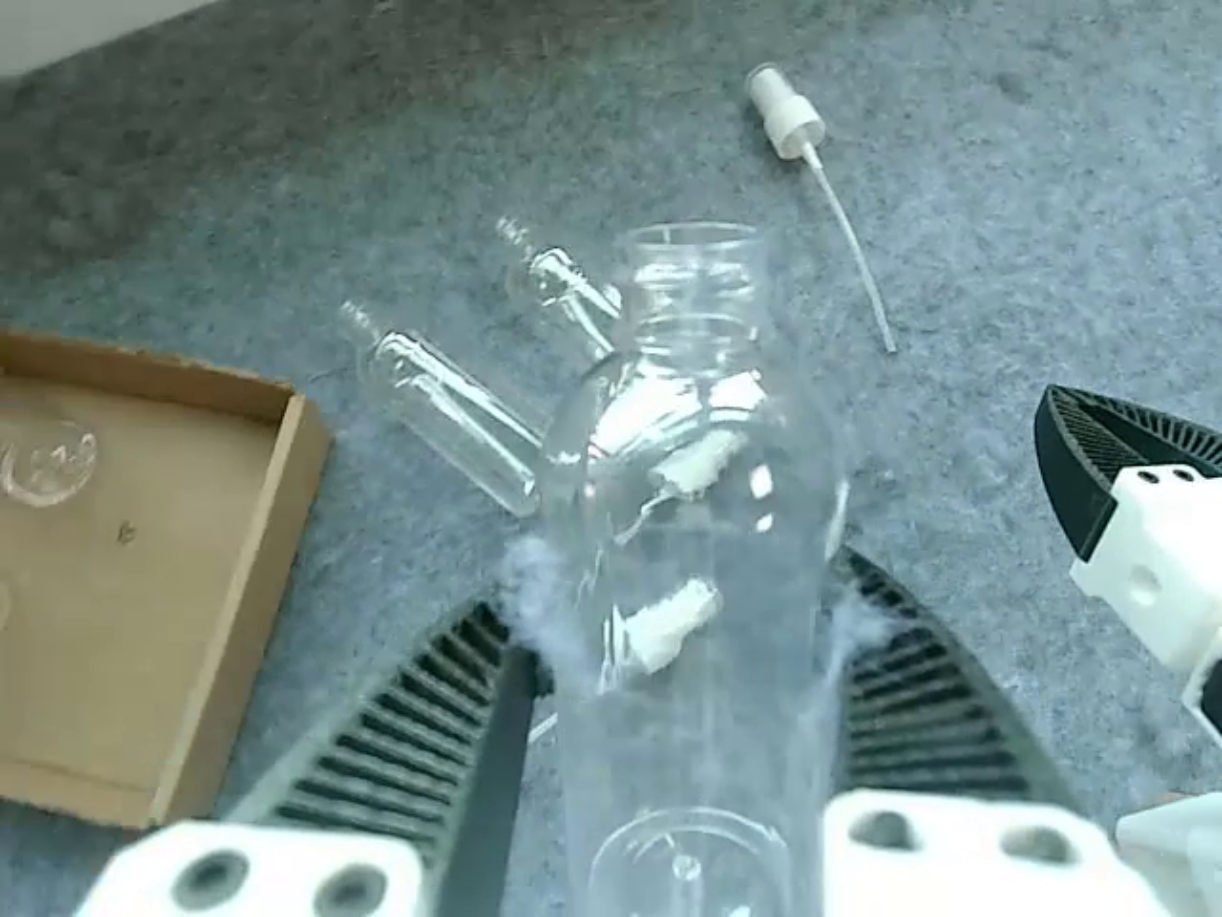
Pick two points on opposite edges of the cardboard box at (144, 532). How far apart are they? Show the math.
True size ~ 16.2 cm
Opposite edges: (104, 825), (169, 357)
Size in pixels = sqrt((169 - 104)**2 + (825 - 357)**2) = 472 px
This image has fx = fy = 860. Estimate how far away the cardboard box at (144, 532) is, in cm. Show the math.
Depth = focal length * true size / size in pixels = 860 * 16.2 / 472 = 29.5 cm
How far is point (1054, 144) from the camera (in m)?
0.40
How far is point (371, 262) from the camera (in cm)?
38.3
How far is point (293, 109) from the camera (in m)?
0.41
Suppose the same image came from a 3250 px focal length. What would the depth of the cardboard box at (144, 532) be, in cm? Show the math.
Depth = focal length * true size / size in pixels = 3250 * 16.2 / 472 = 111.5 cm
